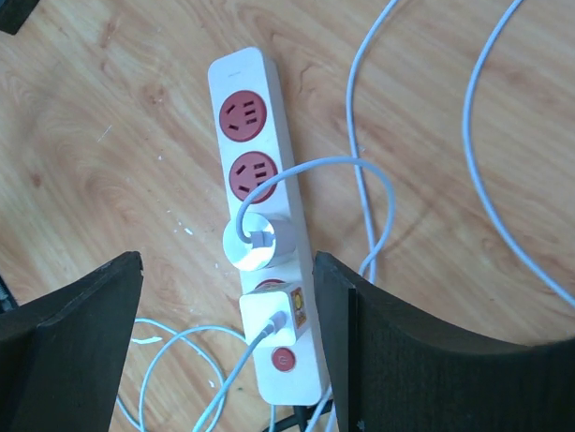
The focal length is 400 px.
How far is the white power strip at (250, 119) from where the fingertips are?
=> 15.7 centimetres
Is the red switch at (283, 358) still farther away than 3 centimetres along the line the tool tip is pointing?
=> No
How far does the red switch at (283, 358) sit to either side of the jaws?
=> Right 3.3 centimetres
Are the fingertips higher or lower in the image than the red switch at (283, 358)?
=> Higher
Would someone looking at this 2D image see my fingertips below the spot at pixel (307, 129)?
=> Yes
